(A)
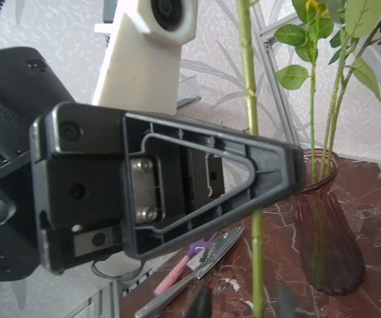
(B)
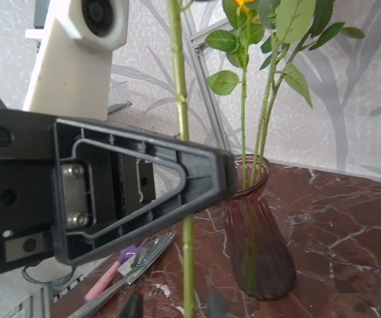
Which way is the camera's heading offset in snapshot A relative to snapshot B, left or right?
left

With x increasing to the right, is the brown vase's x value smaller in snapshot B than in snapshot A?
yes

